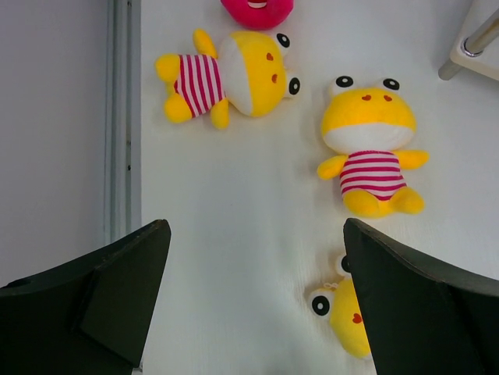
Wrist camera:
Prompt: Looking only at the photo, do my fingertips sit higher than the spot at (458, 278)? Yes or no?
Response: Yes.

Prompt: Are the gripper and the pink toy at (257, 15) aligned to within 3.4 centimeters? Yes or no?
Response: No.

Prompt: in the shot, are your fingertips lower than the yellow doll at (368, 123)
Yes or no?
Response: Yes.

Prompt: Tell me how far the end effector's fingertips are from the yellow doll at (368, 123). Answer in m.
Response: 0.293 meters.

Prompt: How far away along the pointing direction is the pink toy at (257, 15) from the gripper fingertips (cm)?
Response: 41.9 centimeters.

